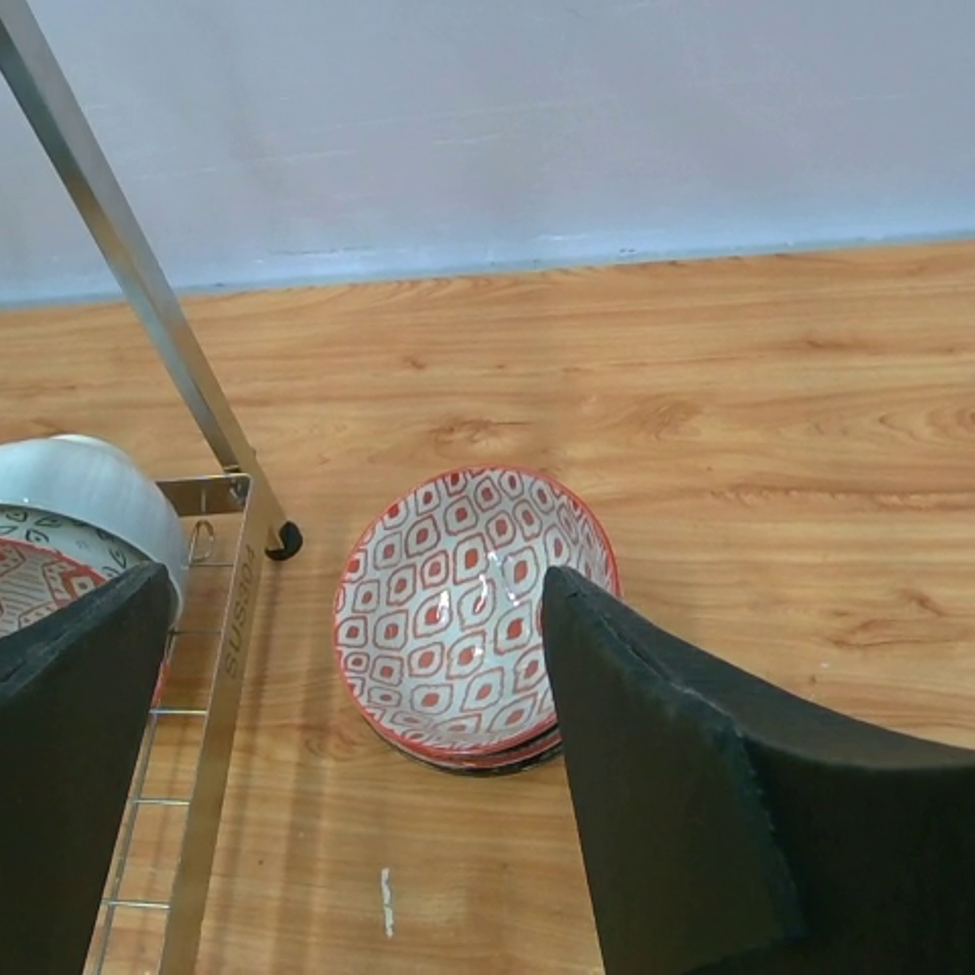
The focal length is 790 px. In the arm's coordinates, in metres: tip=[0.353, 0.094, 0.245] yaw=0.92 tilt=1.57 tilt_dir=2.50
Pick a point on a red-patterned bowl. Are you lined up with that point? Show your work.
Red-patterned bowl: at (464, 610)
Going straight down, the gripper lands at: (474, 891)
Offset right in the picture: about 0.006 m
Offset up in the picture: about 0.105 m
Picture right, in the arm's axes = (cos(yaw), sin(yaw)) = (cos(0.92), sin(0.92)) = (0.606, 0.796)
Picture up, in the arm's axes = (-sin(yaw), cos(yaw)) = (-0.796, 0.606)
Move = offset right * picture right + offset up * picture up = 0.006 * (0.606, 0.796) + 0.105 * (-0.796, 0.606) = (-0.080, 0.068) m
Target = tip + move = (0.353, 0.094) + (-0.080, 0.068) = (0.273, 0.162) m
Distance to move = sqrt((-0.080)^2 + 0.068^2) = 0.105 m
Lined up (within 0.02 m)? 0.105 >= 0.02, so no
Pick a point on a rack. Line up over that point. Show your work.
Rack: at (232, 626)
Going straight down, the gripper lands at: (474, 891)
Offset right in the picture: about -0.092 m
Offset up in the picture: about 0.093 m
Picture right, in the arm's axes = (cos(yaw), sin(yaw)) = (cos(0.92), sin(0.92)) = (0.606, 0.796)
Picture up, in the arm's axes = (-sin(yaw), cos(yaw)) = (-0.796, 0.606)
Move = offset right * picture right + offset up * picture up = -0.092 * (0.606, 0.796) + 0.093 * (-0.796, 0.606) = (-0.130, -0.017) m
Target = tip + move = (0.353, 0.094) + (-0.130, -0.017) = (0.223, 0.077) m
Distance to move = sqrt((-0.130)^2 + (-0.017)^2) = 0.131 m
Lined up to begin with (within 0.02 m)? 0.131 >= 0.02, so no
